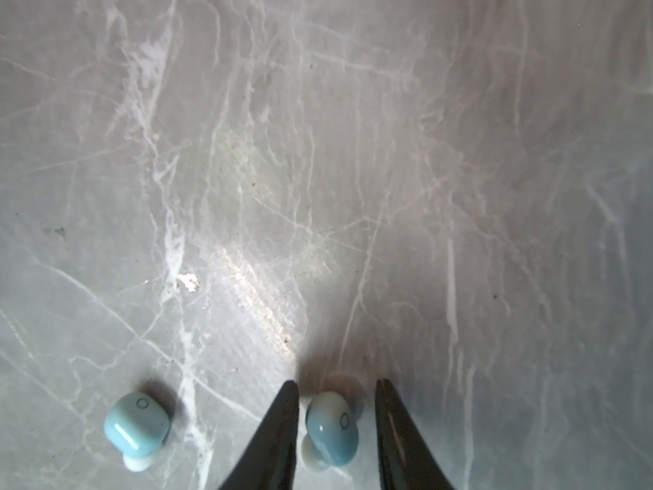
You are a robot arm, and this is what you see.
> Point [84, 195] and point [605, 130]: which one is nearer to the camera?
point [605, 130]
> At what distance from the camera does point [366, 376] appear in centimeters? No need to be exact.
10 centimeters
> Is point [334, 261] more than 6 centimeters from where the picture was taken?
yes
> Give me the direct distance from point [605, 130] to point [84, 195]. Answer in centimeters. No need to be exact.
17 centimeters
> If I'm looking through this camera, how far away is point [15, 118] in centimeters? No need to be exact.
10 centimeters
